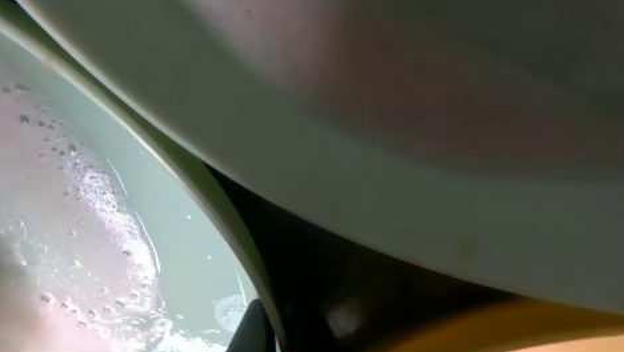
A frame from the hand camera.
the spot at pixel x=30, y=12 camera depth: 0.070m
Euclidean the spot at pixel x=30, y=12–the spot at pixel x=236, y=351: 0.068m
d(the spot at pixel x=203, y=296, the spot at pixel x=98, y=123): 0.047m
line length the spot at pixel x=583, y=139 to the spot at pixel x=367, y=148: 0.035m
